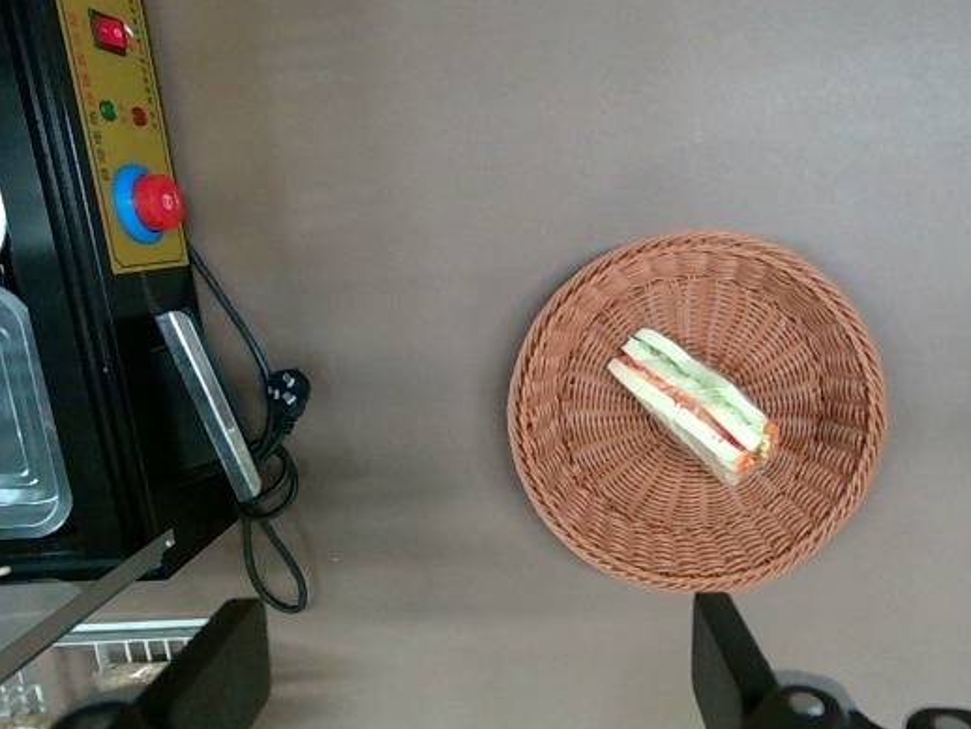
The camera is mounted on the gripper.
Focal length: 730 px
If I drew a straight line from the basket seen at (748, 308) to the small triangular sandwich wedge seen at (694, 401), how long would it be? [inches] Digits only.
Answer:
4.4
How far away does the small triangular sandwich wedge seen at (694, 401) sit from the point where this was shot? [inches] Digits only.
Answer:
20.8
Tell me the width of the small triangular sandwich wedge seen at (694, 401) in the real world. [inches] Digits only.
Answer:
2.2
